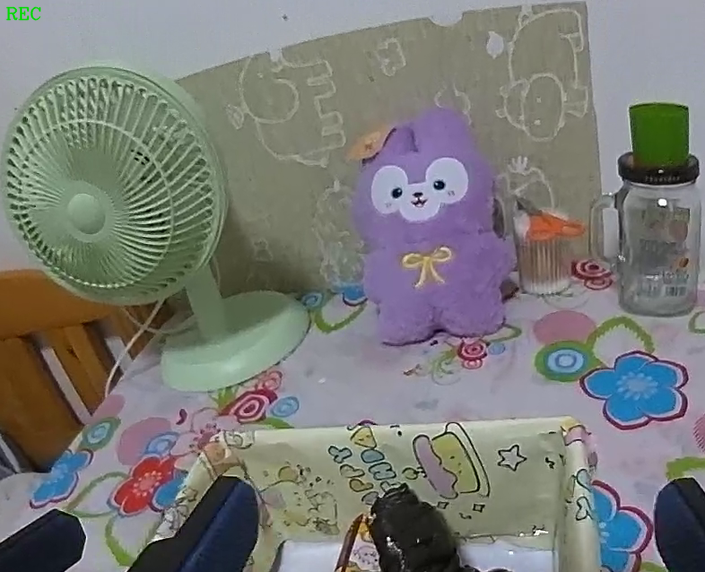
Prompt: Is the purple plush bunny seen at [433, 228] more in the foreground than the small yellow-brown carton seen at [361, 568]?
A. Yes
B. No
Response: B

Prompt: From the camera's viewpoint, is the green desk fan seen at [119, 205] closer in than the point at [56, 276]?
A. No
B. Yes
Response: B

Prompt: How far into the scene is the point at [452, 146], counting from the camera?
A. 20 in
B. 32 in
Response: A

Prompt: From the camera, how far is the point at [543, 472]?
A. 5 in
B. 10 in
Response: B

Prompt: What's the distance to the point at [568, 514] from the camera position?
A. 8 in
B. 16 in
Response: A

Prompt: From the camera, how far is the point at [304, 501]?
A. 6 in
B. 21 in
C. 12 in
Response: C

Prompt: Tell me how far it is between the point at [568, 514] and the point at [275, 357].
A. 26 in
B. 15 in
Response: B

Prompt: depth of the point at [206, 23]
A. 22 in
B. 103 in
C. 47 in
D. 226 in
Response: A

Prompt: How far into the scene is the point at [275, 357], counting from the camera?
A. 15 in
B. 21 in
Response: B

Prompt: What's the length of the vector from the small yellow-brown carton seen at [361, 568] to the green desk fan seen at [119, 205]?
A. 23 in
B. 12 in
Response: B

